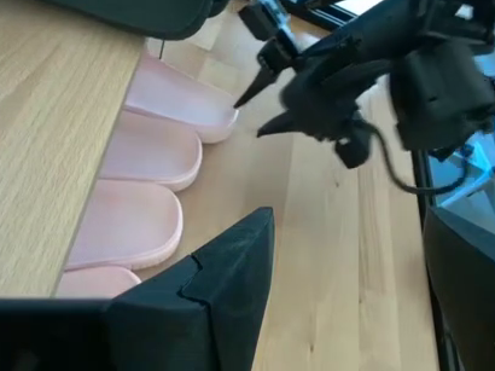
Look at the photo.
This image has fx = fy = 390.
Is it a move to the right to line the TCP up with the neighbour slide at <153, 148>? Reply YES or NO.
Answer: NO.
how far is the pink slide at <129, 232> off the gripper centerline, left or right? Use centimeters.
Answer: Left: 15.9 centimeters.
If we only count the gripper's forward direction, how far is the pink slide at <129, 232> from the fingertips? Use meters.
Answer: 0.192 meters.
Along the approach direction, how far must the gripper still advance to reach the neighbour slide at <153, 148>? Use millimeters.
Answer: 277 millimeters.
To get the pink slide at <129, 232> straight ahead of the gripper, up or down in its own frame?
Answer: Down.
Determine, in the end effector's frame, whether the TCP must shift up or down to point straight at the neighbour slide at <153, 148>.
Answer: Down.
